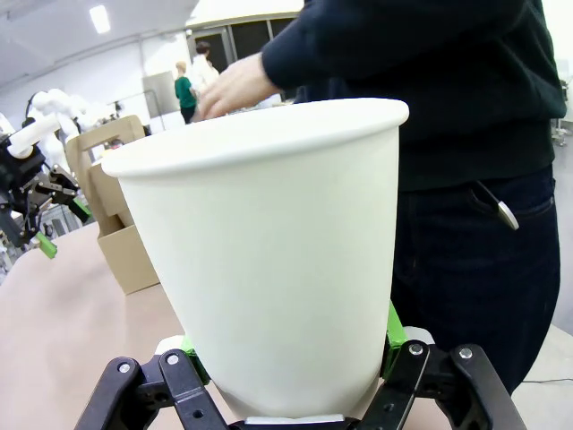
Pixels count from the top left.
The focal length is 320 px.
I'd like the distance from the camera to the surface at column 229, row 23. Answer in m. Number only. -> 5.05
Tell me the distance from the viewpoint to the surface at column 89, row 182. Answer in m. Number only. -> 0.40
What distance separates the surface at column 115, row 98 from the camera in m? Number only. -> 4.77
distance from the surface at column 204, row 21 to the surface at column 155, row 80 in m? Number only. -> 1.34
What depth does the camera see the surface at column 155, row 80 at in m? Number only. -> 4.91
